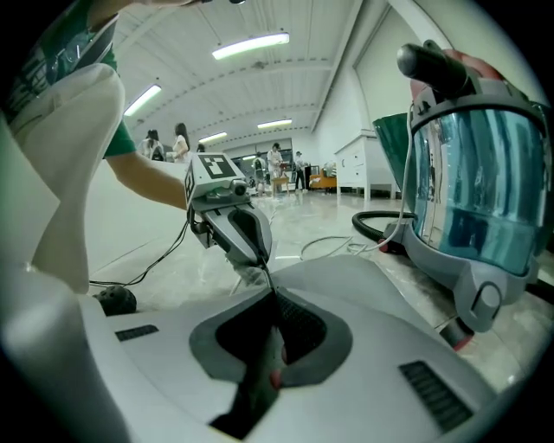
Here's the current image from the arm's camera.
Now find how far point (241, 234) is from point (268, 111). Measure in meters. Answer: 5.10 m.
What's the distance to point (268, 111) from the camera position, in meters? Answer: 3.56 m.
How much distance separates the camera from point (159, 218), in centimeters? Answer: 80 cm.
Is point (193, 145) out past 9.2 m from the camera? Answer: Nope.
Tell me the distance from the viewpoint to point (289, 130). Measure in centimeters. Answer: 486 cm.
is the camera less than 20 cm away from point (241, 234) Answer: Yep.
